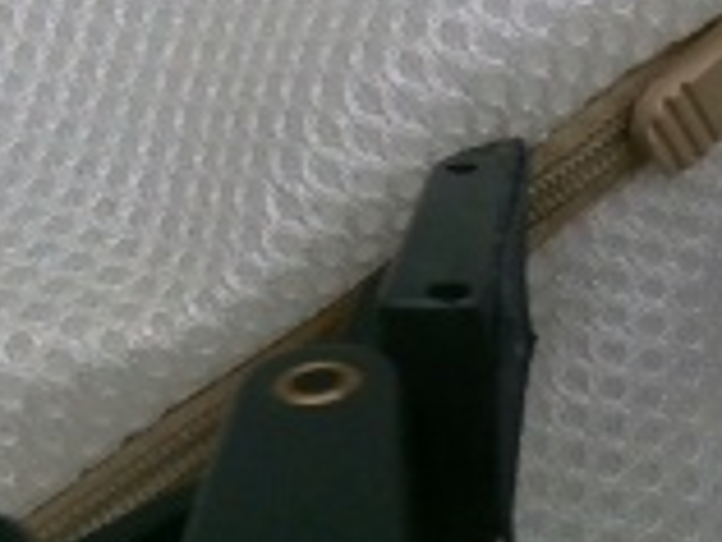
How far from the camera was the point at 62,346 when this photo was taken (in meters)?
0.122

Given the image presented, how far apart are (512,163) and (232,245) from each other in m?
0.041

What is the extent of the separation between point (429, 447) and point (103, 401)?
49 millimetres

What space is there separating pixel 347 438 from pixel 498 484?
1.8cm

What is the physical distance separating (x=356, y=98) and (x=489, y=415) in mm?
53

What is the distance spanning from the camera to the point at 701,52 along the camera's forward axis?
0.107 metres

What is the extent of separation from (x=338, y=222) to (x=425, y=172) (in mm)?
11

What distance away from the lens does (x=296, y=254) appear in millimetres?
113

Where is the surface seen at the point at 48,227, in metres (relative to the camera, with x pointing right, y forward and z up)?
(-0.038, 0.136, 0.006)

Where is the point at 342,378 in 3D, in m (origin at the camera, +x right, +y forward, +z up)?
(-0.001, 0.073, -0.008)

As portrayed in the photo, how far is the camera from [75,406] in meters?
0.113

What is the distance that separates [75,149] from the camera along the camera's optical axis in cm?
14.1

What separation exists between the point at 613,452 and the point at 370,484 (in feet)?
0.206

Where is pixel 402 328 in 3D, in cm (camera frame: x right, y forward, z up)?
(0.3, 7.6, -0.4)

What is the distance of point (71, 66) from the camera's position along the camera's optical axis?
0.474 ft

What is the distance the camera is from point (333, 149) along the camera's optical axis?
0.118 m

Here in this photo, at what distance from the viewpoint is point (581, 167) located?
11.5cm

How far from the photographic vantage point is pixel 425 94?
11.3 cm
